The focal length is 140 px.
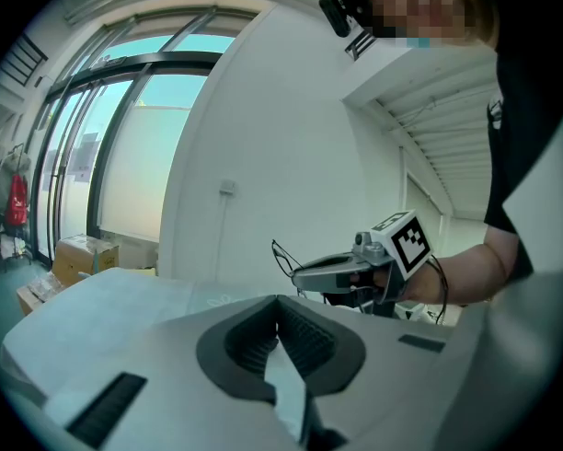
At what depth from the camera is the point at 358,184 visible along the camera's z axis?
1171mm

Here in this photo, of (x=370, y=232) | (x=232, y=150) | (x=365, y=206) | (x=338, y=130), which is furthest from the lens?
(x=365, y=206)

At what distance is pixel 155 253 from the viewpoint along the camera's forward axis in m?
1.102

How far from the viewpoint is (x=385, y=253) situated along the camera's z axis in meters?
0.150

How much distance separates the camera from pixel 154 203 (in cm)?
93.6

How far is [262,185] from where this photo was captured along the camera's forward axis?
89.0 cm

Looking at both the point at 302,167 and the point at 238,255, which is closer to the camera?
the point at 238,255

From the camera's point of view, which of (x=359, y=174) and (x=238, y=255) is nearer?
(x=238, y=255)

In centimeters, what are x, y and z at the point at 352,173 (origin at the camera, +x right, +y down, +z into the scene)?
(64.2, -47.0, 114.0)

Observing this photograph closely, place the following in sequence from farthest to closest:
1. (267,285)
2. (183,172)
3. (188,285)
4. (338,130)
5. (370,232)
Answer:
(338,130)
(267,285)
(183,172)
(188,285)
(370,232)

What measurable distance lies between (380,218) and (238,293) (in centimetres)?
151.1

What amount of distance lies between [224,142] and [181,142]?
27.2cm

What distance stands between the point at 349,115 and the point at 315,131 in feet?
1.754

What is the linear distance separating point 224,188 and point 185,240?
41.1 cm

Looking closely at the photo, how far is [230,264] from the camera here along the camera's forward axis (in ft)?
2.812

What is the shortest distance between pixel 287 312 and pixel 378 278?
0.430 feet

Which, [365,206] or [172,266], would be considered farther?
[365,206]

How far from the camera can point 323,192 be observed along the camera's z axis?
104.7cm

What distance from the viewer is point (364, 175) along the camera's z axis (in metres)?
1.196

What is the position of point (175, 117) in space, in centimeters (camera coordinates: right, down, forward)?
(-97.2, -101.4, 89.7)

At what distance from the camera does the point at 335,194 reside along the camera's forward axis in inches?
42.75

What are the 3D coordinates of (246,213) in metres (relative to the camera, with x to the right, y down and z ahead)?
(-0.226, -0.074, 0.869)

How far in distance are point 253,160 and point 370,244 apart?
0.872 m
